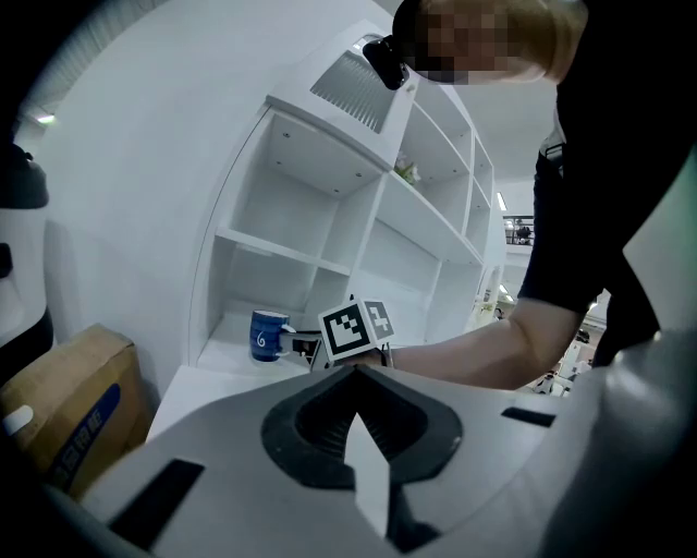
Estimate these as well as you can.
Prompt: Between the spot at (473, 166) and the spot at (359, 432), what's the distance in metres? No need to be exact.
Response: 0.99

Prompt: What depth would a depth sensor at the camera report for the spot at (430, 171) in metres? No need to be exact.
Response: 0.63

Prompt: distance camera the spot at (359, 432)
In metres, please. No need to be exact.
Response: 0.22

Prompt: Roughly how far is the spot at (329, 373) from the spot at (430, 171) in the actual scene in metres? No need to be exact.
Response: 0.86

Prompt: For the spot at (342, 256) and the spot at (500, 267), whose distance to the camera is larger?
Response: spot at (500, 267)

